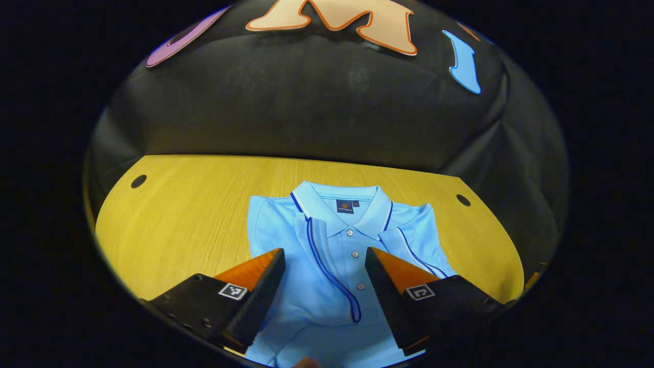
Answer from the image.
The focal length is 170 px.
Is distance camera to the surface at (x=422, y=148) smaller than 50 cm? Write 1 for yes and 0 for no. 1
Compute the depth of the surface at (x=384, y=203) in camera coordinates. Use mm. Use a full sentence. The camera is separated from the surface at (x=384, y=203) by 244 mm.
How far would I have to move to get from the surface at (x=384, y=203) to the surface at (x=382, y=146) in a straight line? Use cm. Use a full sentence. The Euclidean distance from the surface at (x=384, y=203) to the surface at (x=382, y=146) measures 17.4 cm.
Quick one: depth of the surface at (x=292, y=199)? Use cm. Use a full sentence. The surface at (x=292, y=199) sits 23.3 cm from the camera.
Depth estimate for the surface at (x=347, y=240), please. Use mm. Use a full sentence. The depth of the surface at (x=347, y=240) is 185 mm.
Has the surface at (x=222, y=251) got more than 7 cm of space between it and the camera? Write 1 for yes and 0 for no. 1
